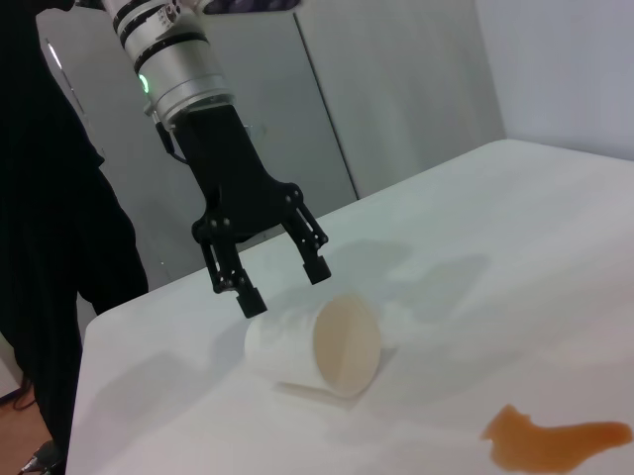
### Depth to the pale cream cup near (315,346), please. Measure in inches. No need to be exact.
approximately 16 inches

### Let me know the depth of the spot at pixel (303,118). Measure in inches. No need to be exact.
approximately 82 inches

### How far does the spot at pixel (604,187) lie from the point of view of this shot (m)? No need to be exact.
approximately 0.59 metres

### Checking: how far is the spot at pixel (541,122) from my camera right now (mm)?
approximately 741 millimetres

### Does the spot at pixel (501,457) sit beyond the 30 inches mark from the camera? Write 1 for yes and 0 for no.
0

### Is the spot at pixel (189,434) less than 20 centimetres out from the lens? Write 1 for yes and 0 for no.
0

